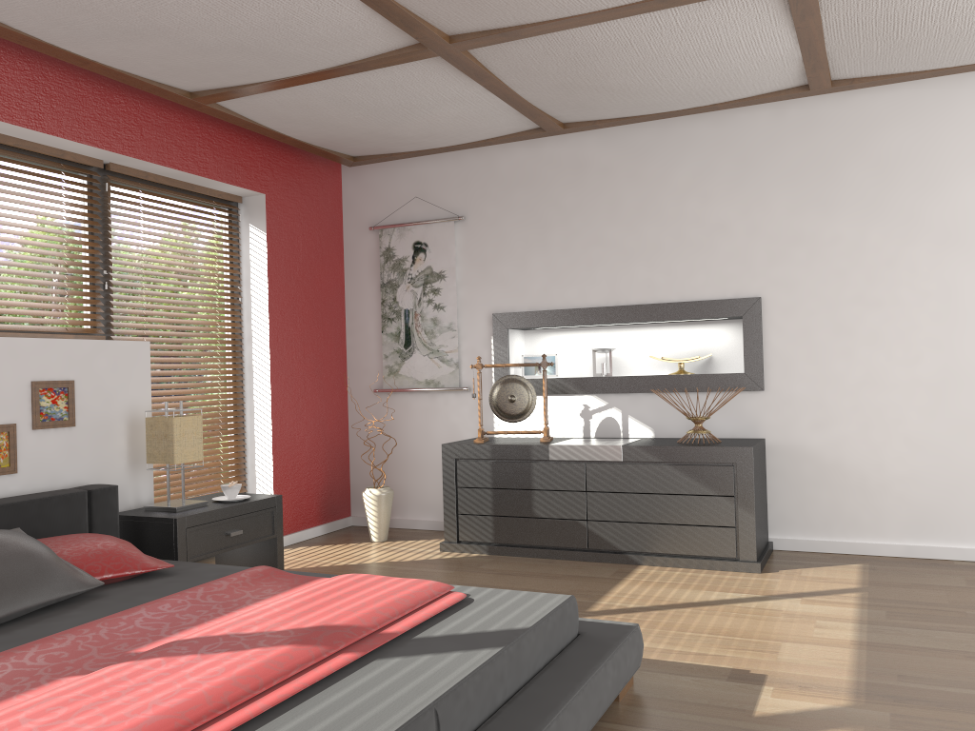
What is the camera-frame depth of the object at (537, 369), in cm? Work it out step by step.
Edge pixels: (523, 368), (556, 368)
Real size across the view ≈ 20.3 cm
Size in pixels = 556 − 523 = 33 px
Focal length ≈ 840 px
Depth = focal length × real size ÷ size in pixels = 840 × 20.3 ÷ 33 = 516.7 cm
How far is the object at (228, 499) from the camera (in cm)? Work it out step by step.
Edge pixels: (212, 499), (250, 497)
Real size across the view ≈ 18.7 cm
Size in pixels = √((250 − 212)² + (499 − 497)²) = 38 px
Depth = focal length × real size ÷ size in pixels = 840 × 18.7 ÷ 38 = 413.4 cm
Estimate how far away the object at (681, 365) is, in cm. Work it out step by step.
Edge pixels: (650, 358), (711, 356)
Real size across the view ≈ 35.9 cm
Size in pixels = √((711 − 650)² + (358 − 356)²) = 61 px
Depth = focal length × real size ÷ size in pixels = 840 × 35.9 ÷ 61 = 494.4 cm
